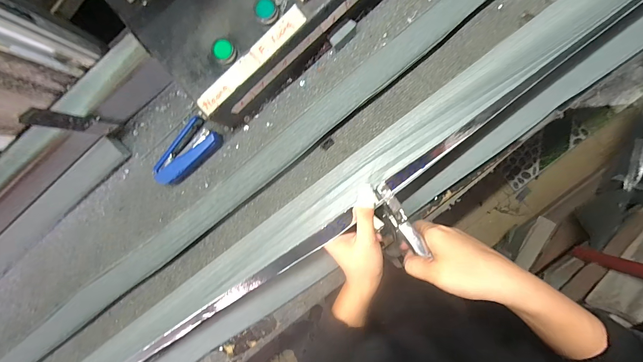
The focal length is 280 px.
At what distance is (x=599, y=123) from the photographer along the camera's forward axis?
4.103 ft

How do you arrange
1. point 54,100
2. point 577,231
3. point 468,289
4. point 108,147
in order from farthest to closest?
point 577,231 > point 108,147 > point 54,100 > point 468,289

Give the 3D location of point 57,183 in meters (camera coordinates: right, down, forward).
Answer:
(-0.397, 0.004, 0.427)

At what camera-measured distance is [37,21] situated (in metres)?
0.301

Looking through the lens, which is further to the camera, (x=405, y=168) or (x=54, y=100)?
(x=54, y=100)

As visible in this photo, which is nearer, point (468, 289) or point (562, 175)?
point (468, 289)

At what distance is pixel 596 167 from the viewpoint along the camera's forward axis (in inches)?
43.21

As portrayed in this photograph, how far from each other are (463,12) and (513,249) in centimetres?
105.0

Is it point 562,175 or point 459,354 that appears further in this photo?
point 562,175

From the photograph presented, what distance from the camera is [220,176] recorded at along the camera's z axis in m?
0.438

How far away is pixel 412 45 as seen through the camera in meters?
0.394

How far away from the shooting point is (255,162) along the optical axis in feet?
1.342

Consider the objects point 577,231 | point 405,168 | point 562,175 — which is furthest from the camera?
point 562,175

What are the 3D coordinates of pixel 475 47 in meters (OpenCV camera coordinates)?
(0.219, -0.190, 0.402)

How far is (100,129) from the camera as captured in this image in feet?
1.328

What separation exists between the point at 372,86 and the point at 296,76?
0.116 meters

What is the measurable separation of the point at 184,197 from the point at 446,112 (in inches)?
15.29

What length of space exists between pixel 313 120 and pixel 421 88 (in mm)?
164

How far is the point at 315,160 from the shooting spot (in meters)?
0.427

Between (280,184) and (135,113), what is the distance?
24.6 cm

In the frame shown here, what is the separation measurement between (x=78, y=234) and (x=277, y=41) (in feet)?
1.448

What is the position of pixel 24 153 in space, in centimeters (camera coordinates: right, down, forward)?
(-40.0, -3.8, 38.2)

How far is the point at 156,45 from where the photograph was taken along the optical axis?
356 millimetres
